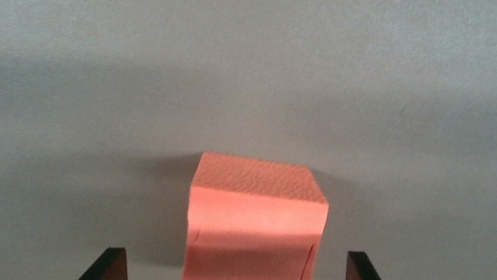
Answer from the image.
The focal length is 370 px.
| fingertip-to-orange block displacement | 0.009 meters to the right, 0.029 meters up, 0.012 meters back |
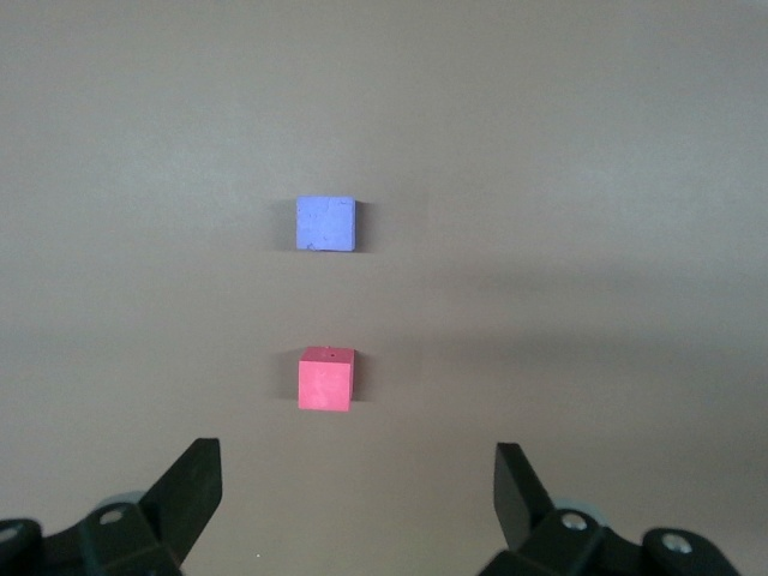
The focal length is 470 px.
| fingertip-to-purple block at (x=324, y=216) displacement | 0.060 meters to the left, 0.115 meters up, 0.360 meters forward |
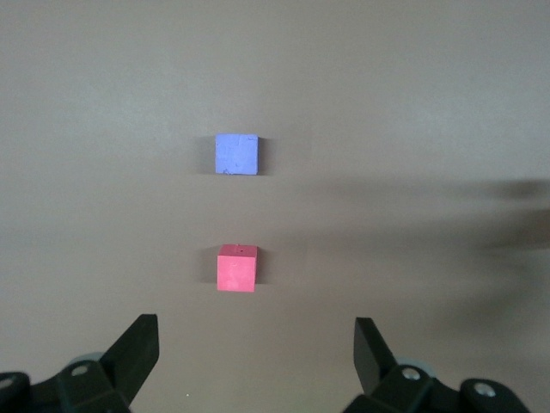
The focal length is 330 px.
| fingertip-to-purple block at (x=235, y=150) displacement | 0.052 meters to the left, 0.122 meters up, 0.343 meters forward |
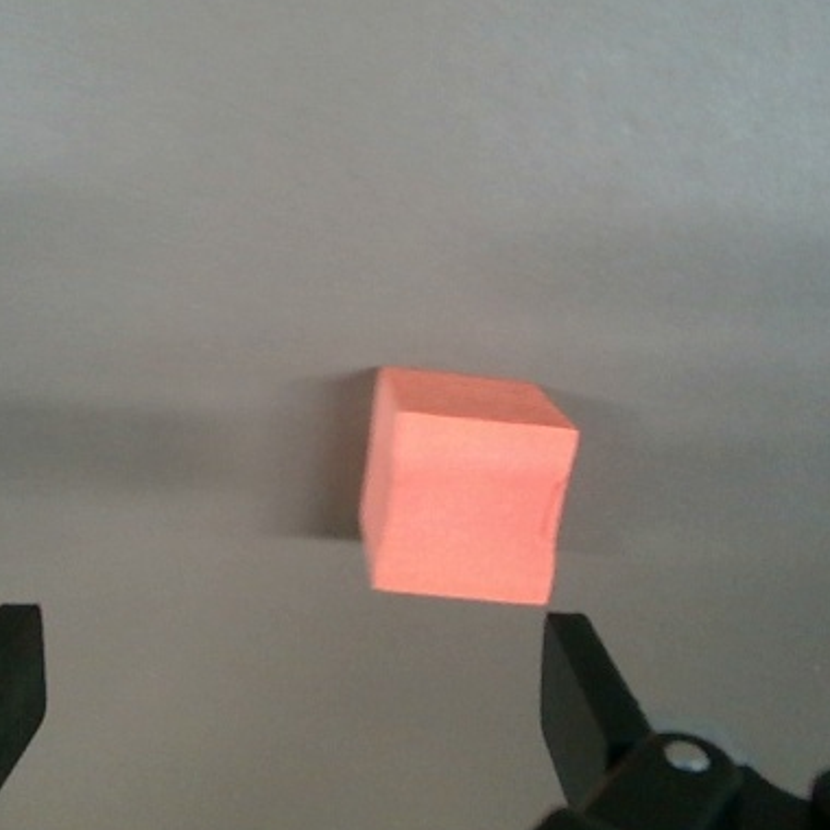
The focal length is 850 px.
| fingertip-to-orange block displacement | 0.048 meters to the right, 0.013 meters up, 0.104 meters forward |
